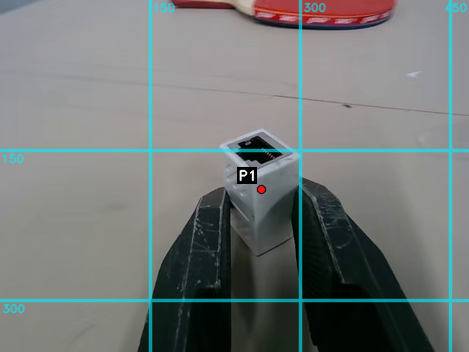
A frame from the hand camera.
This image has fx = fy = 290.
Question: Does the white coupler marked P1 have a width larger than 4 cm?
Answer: no

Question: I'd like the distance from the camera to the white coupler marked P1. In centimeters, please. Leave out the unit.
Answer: 8.1

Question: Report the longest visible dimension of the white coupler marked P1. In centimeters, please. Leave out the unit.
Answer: 3.9

